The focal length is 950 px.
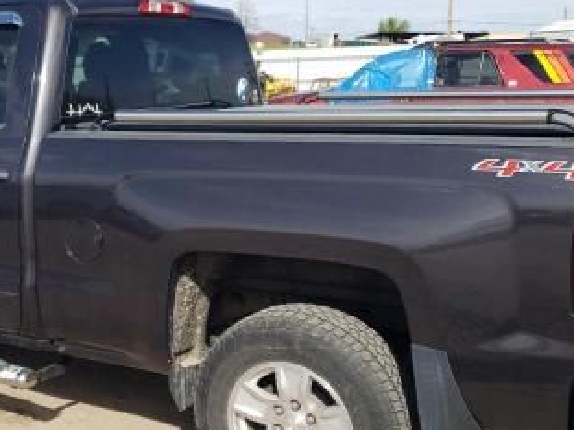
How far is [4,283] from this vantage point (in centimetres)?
391

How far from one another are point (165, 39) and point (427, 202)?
2.05 m

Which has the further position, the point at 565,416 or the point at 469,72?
the point at 469,72

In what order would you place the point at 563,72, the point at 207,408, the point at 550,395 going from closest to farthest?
the point at 550,395, the point at 207,408, the point at 563,72

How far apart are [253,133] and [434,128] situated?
64cm

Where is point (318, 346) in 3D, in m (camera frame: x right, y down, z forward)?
(0.11, 0.45, 3.24)

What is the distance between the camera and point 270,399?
11.2ft

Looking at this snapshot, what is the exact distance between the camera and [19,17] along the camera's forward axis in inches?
157

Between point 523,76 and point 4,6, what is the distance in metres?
10.1

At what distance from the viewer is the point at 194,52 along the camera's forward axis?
4.76 meters

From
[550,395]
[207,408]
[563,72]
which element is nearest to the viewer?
[550,395]

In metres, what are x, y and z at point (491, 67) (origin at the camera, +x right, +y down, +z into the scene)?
(2.78, -2.01, 13.54)

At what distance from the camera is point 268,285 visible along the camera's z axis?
364 centimetres

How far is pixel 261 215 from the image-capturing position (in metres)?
3.24

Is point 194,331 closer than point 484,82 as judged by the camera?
Yes

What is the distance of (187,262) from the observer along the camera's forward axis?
11.7 feet

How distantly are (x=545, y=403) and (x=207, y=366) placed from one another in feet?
3.98

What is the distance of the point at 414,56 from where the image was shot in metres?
14.9

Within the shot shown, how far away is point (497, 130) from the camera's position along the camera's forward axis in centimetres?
307

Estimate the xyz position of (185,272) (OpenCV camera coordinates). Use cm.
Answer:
(-38, 22, 358)

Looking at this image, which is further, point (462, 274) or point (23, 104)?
point (23, 104)

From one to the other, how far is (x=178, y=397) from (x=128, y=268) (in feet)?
1.80

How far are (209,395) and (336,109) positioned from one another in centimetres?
128
